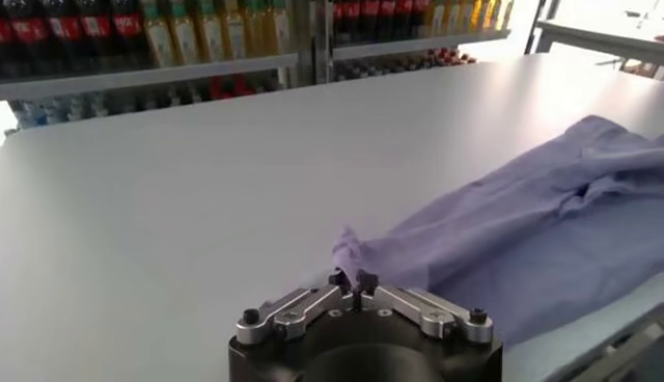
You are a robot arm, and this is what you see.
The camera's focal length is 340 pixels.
Query: For this image, determine the depth of the T-shirt at (541, 234). [inches]
Result: Its depth is about 12.5 inches.
Query: What's the camera's distance to pixel (151, 172)? [inches]
Result: It's about 16.4 inches away.
Query: Of pixel (126, 116) and pixel (513, 232), which is a longer way from the camera?
Result: Pixel (126, 116), it's more distant.
Query: Distance from camera to pixel (528, 70): does it exceed 23 inches? Yes or no?
Result: yes
Query: So how far away from us is pixel (561, 217) in this picture? [inches]
Result: 13.1 inches or so.
Query: Who is nearer to the camera, pixel (101, 24) or pixel (662, 213)?
Result: Pixel (662, 213) is the nearer one.
